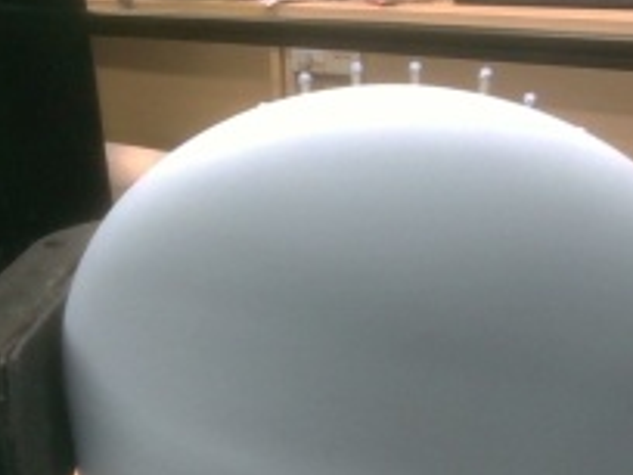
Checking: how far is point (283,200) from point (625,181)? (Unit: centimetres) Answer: about 3.4 centimetres
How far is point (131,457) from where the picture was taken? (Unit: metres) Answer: about 0.071 metres
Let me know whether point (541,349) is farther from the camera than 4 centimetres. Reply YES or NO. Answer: YES
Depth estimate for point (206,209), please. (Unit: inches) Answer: about 2.7 inches
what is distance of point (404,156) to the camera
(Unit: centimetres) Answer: about 6.7 centimetres
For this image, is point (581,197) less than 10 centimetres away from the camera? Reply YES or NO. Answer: YES
